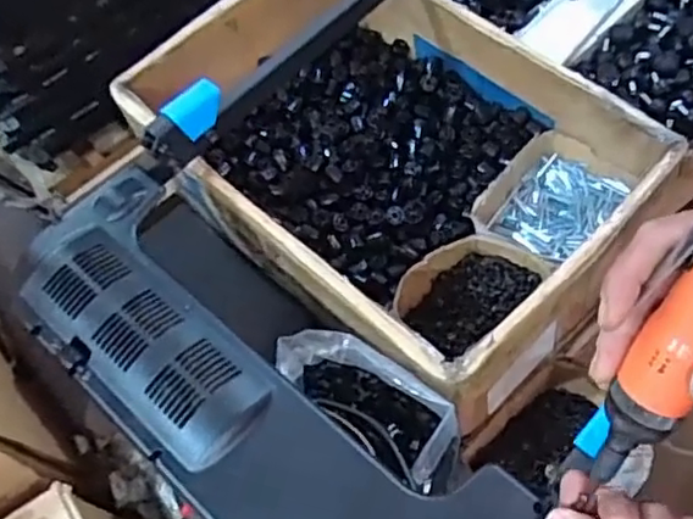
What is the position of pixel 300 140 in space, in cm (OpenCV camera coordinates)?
(-5.4, -14.6, 94.7)

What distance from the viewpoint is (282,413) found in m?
0.585

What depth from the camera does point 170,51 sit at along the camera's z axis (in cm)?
87.9

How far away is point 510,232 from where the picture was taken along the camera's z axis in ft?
2.807

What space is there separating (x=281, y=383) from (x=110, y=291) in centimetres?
17.3

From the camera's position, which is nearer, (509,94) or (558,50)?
(509,94)

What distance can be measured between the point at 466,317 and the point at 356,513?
31.7 cm

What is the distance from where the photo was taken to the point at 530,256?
0.785m

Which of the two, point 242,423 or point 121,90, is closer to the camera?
point 242,423

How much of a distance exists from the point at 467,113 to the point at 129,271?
0.455 metres

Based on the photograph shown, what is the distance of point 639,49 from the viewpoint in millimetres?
940

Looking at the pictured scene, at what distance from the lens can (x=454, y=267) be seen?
84.1 centimetres

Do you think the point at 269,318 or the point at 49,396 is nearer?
the point at 49,396

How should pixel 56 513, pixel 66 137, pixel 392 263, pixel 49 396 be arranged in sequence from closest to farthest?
1. pixel 56 513
2. pixel 49 396
3. pixel 392 263
4. pixel 66 137

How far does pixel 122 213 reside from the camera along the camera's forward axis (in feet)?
2.302

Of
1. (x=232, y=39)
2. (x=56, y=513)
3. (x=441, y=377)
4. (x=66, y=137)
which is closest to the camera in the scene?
(x=56, y=513)

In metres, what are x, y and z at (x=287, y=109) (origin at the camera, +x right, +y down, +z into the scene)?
(-0.072, -0.188, 0.967)

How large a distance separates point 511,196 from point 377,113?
8.04 inches

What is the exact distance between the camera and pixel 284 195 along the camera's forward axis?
89.6cm

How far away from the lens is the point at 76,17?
195.8 centimetres

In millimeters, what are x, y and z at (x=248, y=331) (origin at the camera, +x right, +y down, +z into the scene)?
(-132, 100, 1054)

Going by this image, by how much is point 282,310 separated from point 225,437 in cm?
47.7

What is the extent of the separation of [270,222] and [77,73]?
1532 mm
